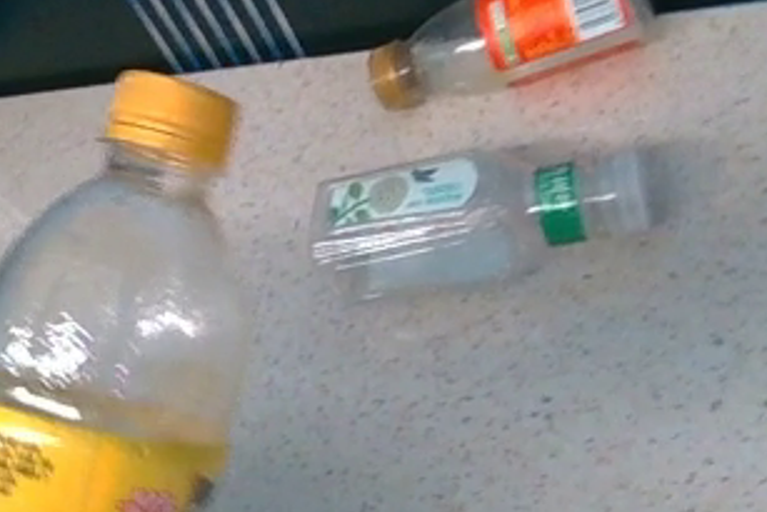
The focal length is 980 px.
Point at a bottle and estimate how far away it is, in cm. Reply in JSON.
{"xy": [580, 8], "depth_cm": 51.6}
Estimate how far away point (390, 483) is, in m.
0.464
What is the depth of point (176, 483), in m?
0.219
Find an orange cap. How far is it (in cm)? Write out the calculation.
Pixel: (173, 116)
Opposite edges: (114, 99), (231, 135)
Apparent size = √((231 - 114)² + (135 - 99)²) = 122 px
True size ≈ 2.8 cm
Distance from the camera = focal length · true size / apparent size = 980 · 2.8 / 122 = 22.5 cm
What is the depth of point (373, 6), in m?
0.647
